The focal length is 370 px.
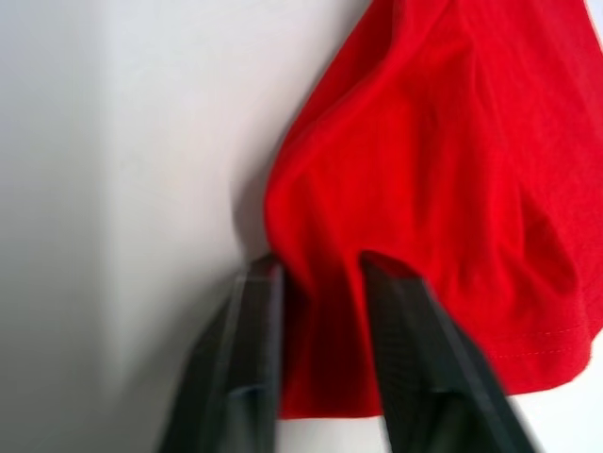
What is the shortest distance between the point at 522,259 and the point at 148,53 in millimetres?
139

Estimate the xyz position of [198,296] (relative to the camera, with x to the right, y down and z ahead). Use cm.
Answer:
(-2.5, 1.7, 9.0)

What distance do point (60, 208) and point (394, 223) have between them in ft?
0.294

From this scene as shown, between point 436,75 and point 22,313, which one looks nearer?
point 22,313

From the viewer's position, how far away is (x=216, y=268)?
92 mm

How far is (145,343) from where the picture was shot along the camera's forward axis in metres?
0.083

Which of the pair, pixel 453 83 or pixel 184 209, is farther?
pixel 453 83

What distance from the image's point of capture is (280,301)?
7.7 cm

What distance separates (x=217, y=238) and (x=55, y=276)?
3.6cm

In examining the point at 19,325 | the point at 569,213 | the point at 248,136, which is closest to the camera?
the point at 19,325

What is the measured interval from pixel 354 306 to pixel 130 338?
0.175ft

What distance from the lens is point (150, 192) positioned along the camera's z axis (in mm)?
90

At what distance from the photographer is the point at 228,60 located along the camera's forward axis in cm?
10.8

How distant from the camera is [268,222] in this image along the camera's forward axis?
0.097 m

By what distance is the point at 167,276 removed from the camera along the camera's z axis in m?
0.087

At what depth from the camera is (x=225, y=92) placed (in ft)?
0.344

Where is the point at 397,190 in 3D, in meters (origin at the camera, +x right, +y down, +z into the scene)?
(0.031, -0.011, 0.119)

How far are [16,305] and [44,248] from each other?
0.012 meters

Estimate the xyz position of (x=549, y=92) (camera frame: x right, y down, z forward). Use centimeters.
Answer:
(11.5, -6.1, 16.9)

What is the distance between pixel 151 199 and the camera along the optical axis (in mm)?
90

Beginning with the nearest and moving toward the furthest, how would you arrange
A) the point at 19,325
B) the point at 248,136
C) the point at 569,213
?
the point at 19,325
the point at 248,136
the point at 569,213
